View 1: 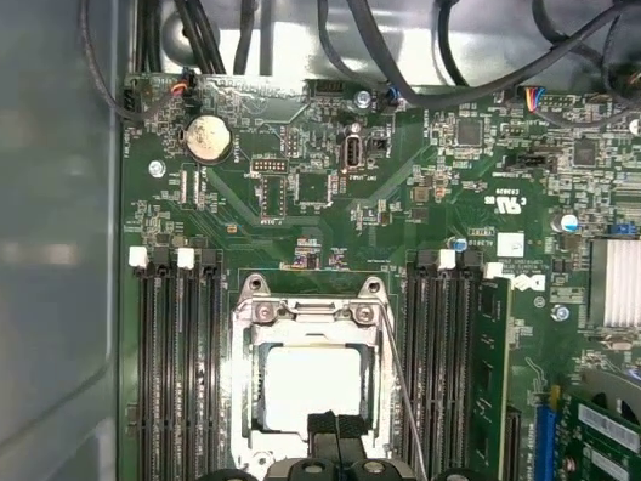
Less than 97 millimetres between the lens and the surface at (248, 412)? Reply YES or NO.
NO.
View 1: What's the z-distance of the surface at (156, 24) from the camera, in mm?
235
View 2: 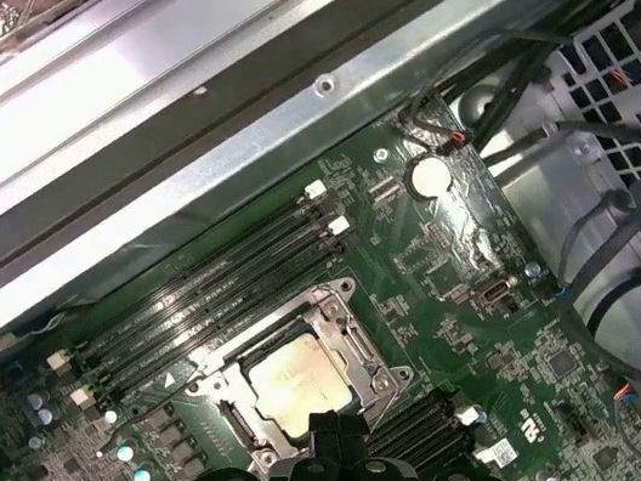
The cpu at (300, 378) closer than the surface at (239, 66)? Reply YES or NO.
NO.
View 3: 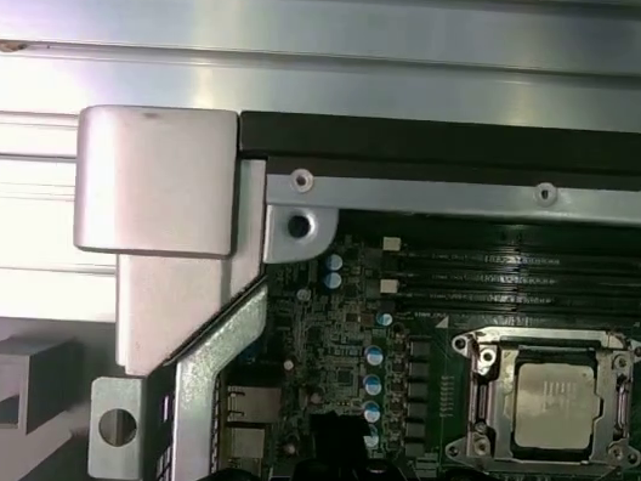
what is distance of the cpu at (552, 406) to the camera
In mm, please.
242
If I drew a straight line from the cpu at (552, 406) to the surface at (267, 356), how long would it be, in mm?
147
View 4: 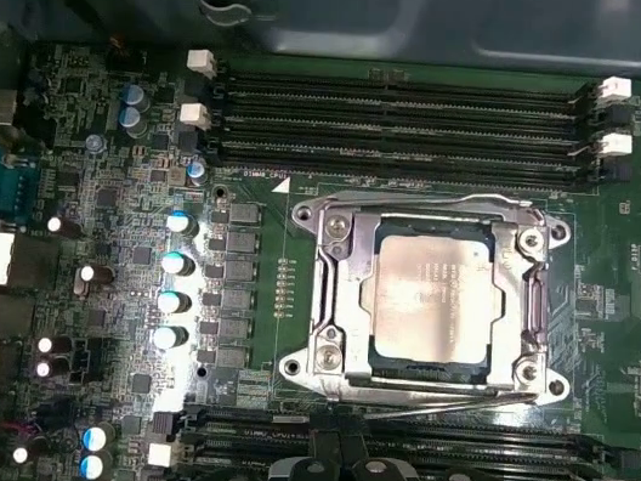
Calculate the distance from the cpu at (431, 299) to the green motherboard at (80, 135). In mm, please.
146
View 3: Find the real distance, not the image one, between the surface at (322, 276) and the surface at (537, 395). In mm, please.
124
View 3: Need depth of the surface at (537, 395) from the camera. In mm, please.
242
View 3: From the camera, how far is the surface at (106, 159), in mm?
95
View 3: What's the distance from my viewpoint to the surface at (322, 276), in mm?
245
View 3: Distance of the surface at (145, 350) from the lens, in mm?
99
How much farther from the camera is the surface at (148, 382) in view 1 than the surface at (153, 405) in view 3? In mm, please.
109
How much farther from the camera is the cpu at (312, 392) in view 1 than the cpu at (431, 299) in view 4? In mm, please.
52
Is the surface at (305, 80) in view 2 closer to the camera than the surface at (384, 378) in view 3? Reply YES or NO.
YES.
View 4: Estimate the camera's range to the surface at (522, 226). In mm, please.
175
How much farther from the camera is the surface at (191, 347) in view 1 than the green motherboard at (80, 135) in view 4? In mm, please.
37
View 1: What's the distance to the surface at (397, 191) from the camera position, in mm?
230
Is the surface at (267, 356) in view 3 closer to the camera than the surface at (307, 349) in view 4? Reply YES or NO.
NO.
